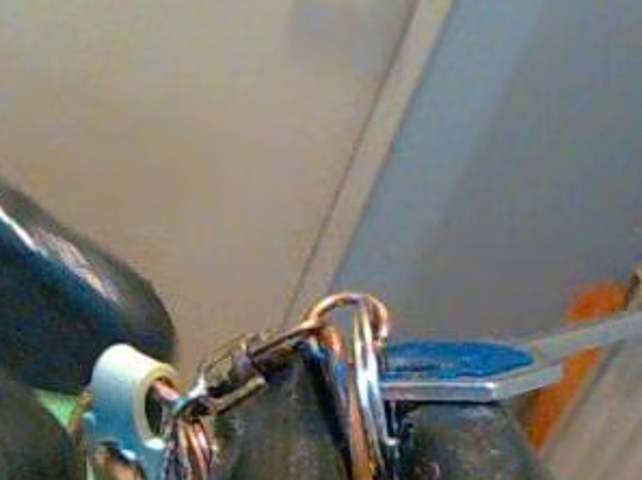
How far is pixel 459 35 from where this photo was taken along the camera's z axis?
1.081 m

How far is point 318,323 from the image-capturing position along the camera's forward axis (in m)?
0.088

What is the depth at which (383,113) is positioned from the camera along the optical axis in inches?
43.69

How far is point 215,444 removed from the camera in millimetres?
82

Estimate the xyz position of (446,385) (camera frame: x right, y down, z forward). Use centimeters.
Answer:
(1.1, 1.3, 7.9)

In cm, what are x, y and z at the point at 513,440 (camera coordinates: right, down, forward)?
(1.6, 1.7, 7.3)

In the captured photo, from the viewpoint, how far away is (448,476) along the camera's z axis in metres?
0.069

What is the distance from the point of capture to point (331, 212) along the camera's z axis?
116.0cm

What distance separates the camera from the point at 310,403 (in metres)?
0.078

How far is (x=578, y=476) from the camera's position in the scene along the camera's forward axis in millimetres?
859

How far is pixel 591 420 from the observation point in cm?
87.8
